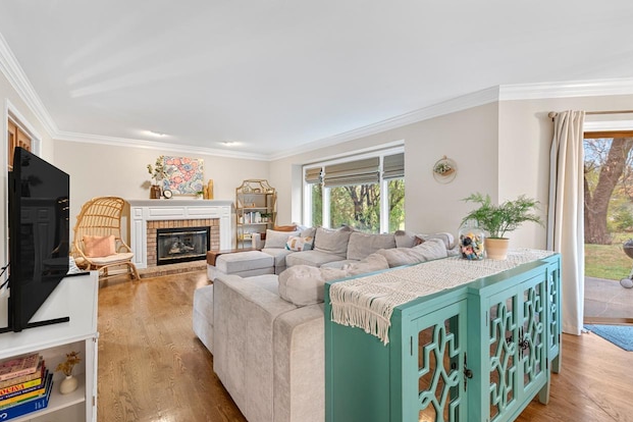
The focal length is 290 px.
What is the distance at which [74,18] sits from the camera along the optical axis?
5.87 feet

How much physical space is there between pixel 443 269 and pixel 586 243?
8.12ft

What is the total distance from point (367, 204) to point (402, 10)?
11.0 feet

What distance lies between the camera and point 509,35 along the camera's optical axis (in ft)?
6.36

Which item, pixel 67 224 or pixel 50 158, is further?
pixel 50 158

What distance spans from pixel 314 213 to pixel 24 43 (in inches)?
184

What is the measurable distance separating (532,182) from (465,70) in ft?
4.34

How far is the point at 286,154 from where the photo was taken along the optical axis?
20.0 feet

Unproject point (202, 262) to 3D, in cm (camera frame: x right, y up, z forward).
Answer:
(-220, -99, 558)

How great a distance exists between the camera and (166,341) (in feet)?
8.42

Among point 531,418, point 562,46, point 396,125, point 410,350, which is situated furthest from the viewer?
point 396,125

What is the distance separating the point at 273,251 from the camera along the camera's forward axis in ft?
15.1

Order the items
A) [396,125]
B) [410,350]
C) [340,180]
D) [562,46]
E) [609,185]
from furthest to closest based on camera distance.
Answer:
[340,180] → [396,125] → [609,185] → [562,46] → [410,350]

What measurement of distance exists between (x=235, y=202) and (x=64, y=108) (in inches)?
124

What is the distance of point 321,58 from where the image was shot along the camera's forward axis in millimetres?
2254

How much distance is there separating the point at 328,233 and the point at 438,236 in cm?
184

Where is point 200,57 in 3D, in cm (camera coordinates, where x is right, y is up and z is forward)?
(-91, 120, 225)

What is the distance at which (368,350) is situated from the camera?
115 cm

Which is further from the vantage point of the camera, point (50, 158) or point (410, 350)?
point (50, 158)

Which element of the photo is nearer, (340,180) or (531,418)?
(531,418)

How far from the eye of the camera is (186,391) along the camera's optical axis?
190cm

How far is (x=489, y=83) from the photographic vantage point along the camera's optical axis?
106 inches

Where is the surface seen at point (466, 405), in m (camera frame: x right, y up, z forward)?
(0.68, -0.88, 1.30)
